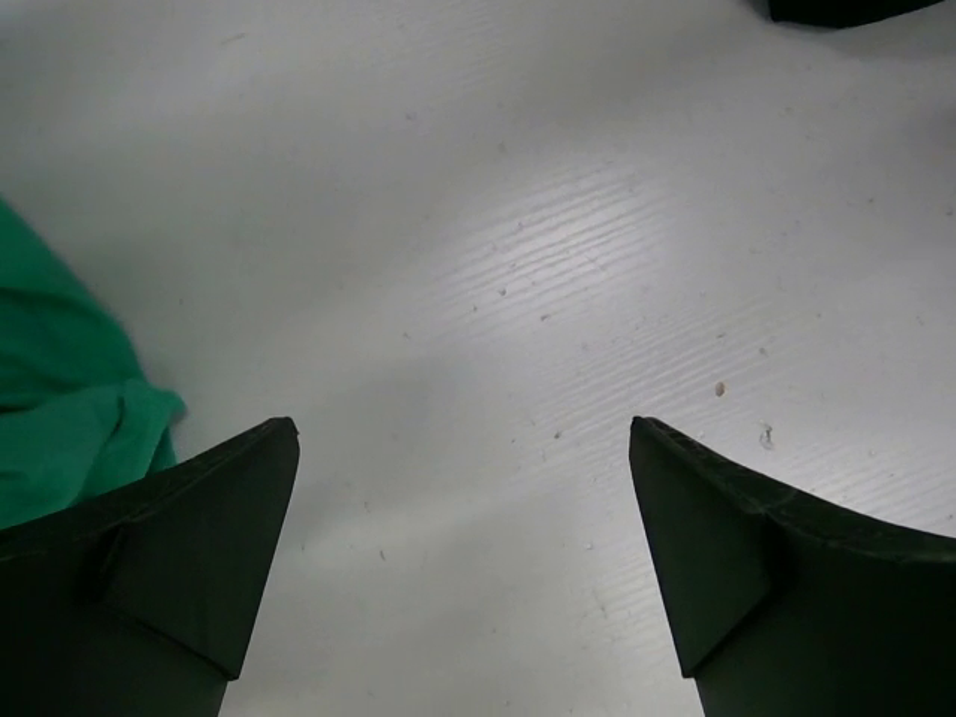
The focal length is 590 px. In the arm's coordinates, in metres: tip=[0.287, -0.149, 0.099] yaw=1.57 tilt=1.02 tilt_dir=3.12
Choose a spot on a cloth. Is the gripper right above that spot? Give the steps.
Cloth: pixel (84, 424)
Going straight down, the gripper lands at: (463, 434)
Offset right in the picture: about -0.133 m
Offset up in the picture: about 0.004 m
Picture right, in the arm's axes = (cos(yaw), sin(yaw)) = (cos(1.57), sin(1.57)) = (0.001, 1.000)
Picture up, in the arm's axes = (-sin(yaw), cos(yaw)) = (-1.000, 0.001)
Move = offset right * picture right + offset up * picture up = -0.133 * (0.001, 1.000) + 0.004 * (-1.000, 0.001) = (-0.004, -0.133) m
New position = tip + move = (0.287, -0.149) + (-0.004, -0.133) = (0.283, -0.282) m
Distance to move = sqrt((-0.004)^2 + (-0.133)^2) = 0.133 m
Lined up (within 0.02 m)? 0.133 >= 0.02, so no
